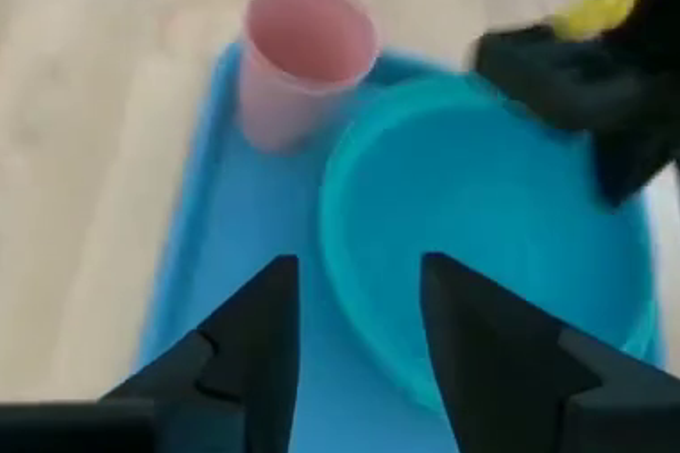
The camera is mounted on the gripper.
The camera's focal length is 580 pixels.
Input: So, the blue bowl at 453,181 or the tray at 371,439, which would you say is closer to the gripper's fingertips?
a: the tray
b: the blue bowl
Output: a
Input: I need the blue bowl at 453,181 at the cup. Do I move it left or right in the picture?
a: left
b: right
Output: a
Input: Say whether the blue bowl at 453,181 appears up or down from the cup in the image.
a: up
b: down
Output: b
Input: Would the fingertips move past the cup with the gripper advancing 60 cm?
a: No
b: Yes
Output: b
